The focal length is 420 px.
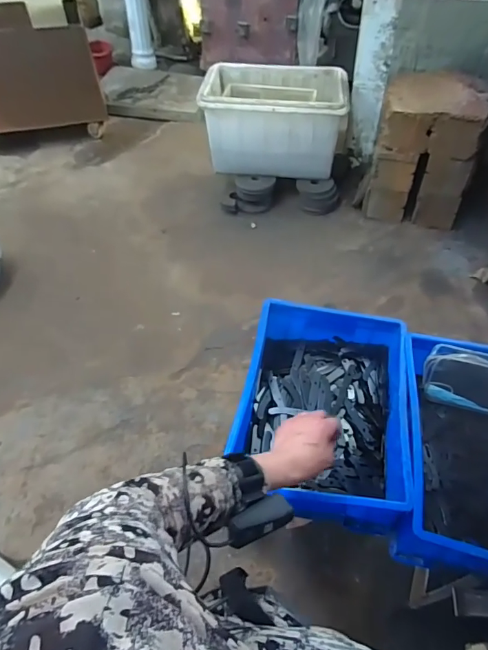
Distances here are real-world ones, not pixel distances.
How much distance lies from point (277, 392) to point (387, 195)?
5.738 ft

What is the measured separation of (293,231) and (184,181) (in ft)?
2.452

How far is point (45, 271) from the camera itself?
2186 mm

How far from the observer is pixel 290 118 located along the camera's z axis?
2099mm

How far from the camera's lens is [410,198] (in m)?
2.196

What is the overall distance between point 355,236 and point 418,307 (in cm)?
56.1

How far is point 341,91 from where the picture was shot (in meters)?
2.123

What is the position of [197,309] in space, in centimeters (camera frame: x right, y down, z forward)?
(-20.2, -6.2, 195.6)

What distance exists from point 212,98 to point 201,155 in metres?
0.597

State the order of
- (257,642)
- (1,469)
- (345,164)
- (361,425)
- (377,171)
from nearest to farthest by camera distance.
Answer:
(257,642)
(361,425)
(1,469)
(377,171)
(345,164)

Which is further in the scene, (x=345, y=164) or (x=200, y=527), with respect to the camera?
(x=345, y=164)

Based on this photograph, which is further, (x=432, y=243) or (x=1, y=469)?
(x=432, y=243)

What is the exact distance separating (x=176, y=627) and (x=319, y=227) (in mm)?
2322

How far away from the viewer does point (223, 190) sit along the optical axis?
256.9cm

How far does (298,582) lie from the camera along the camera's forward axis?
1.243 m

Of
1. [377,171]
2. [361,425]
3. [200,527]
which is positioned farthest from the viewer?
[377,171]

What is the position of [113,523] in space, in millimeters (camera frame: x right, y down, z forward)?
(-87, 135, 284)

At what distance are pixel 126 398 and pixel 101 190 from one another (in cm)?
140.2

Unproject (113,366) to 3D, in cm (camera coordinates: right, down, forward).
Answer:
(-54.8, 18.6, 184.8)

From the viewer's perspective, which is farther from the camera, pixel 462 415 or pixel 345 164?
pixel 345 164

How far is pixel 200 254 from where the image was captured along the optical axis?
2.111 metres

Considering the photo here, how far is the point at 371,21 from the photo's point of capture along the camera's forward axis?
210.3 cm

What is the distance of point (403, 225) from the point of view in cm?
230.7
